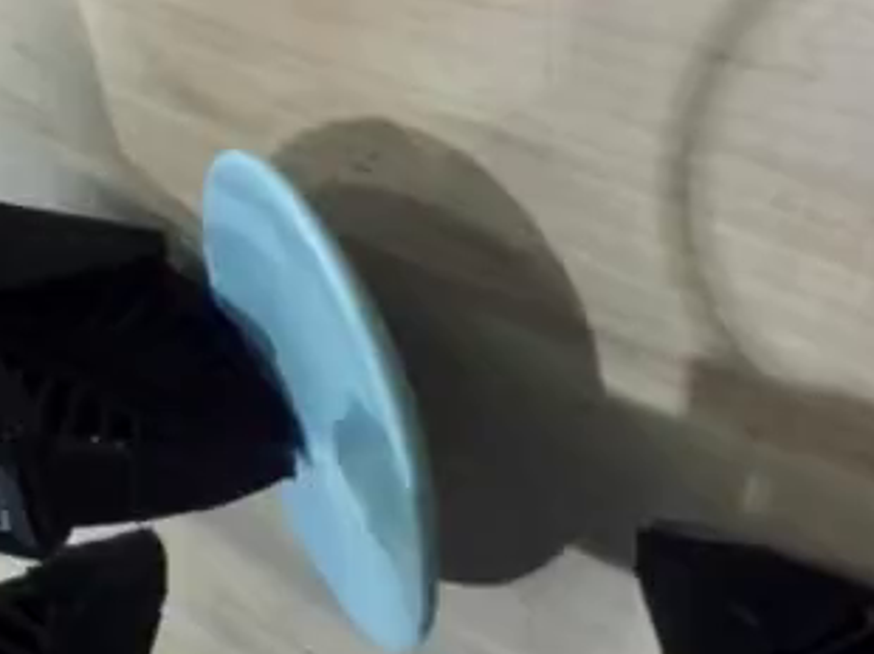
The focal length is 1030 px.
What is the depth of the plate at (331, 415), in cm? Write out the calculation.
Actual size ≈ 10.3 cm
Edge pixels: (250, 155), (411, 645)
Apparent size = √((411 - 250)² + (645 - 155)²) = 516 px
Depth = focal length × actual size / apparent size = 1030 × 10.3 / 516 = 20.6 cm
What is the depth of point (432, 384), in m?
0.238
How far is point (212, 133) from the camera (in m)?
0.251
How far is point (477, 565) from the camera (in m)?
0.254
